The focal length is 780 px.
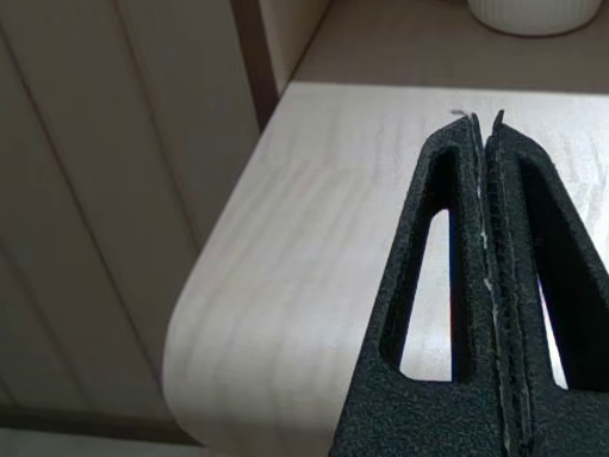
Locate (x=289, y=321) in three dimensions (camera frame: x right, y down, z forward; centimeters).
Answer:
(-0.6, 4.0, 34.4)

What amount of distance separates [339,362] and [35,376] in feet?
2.875

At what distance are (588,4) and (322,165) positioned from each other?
209 millimetres

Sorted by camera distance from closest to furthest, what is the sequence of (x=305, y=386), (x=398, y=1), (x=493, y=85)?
(x=305, y=386) → (x=493, y=85) → (x=398, y=1)

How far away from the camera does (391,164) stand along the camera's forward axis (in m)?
0.408

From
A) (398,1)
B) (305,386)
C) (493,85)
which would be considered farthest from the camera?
(398,1)

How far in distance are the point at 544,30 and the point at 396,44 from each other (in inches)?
3.77

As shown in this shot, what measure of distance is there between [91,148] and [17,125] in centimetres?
6.3

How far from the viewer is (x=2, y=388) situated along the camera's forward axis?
1171mm

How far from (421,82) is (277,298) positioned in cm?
18.0

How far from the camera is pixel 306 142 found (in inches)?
17.05

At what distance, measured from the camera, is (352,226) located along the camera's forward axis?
379mm

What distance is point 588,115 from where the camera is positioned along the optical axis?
414 millimetres

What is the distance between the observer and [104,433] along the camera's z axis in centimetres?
120.4

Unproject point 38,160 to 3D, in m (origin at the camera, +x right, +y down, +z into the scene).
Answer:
(-0.240, -0.064, 0.746)

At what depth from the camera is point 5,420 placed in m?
1.231

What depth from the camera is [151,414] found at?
114.8 cm

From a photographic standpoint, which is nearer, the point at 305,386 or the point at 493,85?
the point at 305,386

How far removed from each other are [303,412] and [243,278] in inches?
2.64

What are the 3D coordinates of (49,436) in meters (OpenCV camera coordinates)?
(-0.374, 0.306, 1.243)

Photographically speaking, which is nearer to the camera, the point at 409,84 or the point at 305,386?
the point at 305,386

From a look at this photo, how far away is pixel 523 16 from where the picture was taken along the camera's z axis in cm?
47.0
